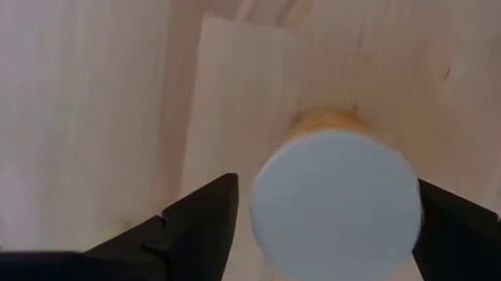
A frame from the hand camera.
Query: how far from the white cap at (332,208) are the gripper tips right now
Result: 2.5 centimetres
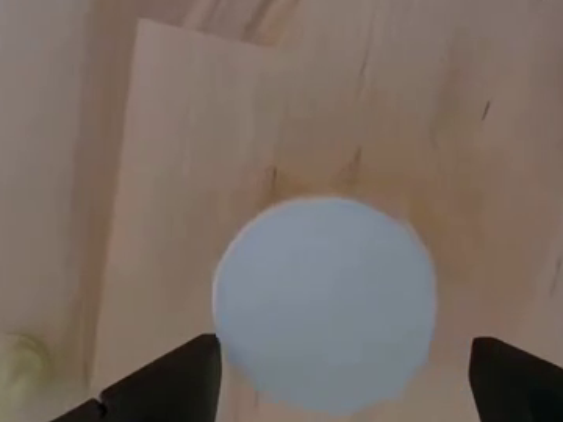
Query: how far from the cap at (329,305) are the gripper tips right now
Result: 1.7 centimetres
